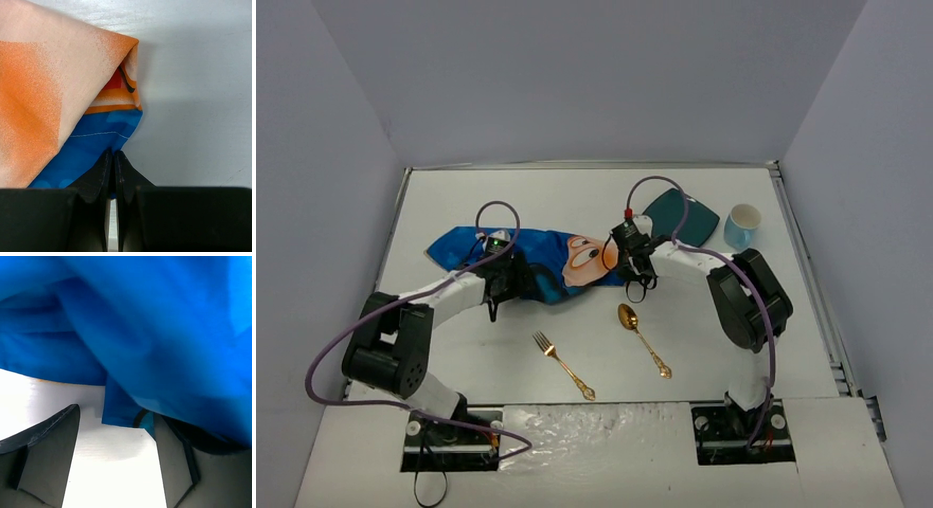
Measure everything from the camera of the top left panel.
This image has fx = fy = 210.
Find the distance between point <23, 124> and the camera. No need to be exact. 138 millimeters
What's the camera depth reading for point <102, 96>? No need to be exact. 136 millimeters
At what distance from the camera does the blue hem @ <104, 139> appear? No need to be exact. 144 millimeters
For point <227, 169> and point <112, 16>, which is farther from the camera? Point <227, 169>
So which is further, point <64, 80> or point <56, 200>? Point <64, 80>
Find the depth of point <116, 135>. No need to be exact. 143 millimeters
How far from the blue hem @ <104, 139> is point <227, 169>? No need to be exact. 87 millimeters
